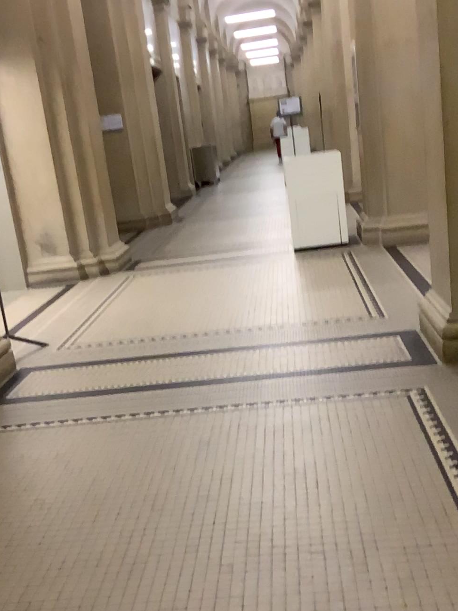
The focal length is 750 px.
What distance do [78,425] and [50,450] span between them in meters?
0.30

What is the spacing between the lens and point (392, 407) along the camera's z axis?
362 cm

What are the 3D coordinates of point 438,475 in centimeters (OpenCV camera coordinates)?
(81, 66, 291)

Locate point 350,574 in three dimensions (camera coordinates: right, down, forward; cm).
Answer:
(38, 85, 237)

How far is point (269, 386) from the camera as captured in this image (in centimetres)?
407

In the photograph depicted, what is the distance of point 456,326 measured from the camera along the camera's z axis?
423 cm

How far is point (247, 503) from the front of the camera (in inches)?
114

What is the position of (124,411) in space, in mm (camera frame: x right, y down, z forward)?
(-563, 570, 4002)

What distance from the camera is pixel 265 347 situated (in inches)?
186

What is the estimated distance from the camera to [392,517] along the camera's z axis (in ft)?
8.71

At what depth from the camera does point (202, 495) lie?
9.80ft

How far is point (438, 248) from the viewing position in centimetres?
432

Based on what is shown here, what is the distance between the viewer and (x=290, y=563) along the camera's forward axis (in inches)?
97.1
